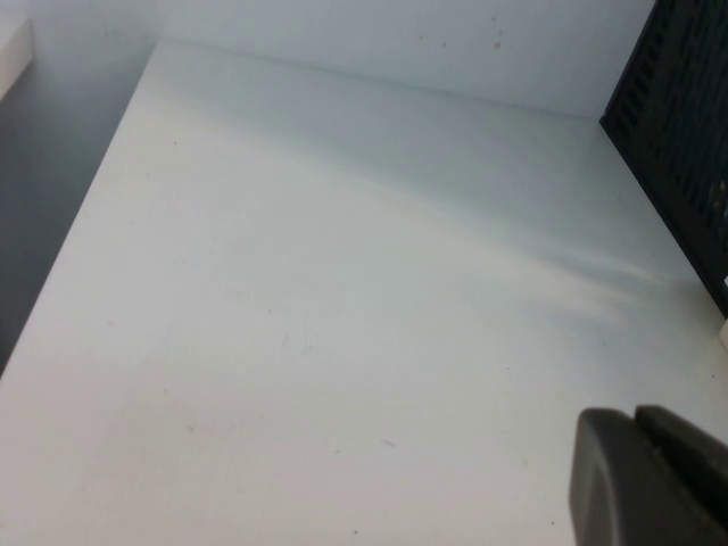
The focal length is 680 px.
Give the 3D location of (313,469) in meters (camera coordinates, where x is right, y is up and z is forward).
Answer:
(-0.019, -0.075, 0.277)

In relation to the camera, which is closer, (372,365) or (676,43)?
(372,365)

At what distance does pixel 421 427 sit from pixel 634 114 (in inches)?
14.74

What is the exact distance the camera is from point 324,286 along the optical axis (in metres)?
0.364

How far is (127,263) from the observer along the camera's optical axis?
342 mm

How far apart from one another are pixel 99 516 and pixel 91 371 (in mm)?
67

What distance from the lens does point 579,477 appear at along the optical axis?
0.363 feet

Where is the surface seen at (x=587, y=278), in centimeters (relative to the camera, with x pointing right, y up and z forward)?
(14.0, 0.3, 42.5)

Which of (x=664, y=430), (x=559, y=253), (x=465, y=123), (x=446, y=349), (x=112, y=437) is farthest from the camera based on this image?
(x=465, y=123)

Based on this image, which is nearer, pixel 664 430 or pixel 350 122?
pixel 664 430

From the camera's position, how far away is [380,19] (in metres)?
0.543

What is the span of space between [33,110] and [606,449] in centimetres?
59.0

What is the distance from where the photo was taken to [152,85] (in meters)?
0.484

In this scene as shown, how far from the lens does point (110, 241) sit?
35.1cm

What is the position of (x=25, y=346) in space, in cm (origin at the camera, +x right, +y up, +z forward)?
(-14.0, -2.7, 29.1)

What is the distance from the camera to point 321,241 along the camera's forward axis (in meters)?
0.392

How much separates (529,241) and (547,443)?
0.535ft

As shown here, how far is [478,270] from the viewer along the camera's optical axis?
40.6 cm

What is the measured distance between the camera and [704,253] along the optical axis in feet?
1.478

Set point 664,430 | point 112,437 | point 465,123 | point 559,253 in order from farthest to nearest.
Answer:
point 465,123
point 559,253
point 112,437
point 664,430

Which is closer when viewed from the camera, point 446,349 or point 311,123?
point 446,349

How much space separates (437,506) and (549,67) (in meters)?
0.425
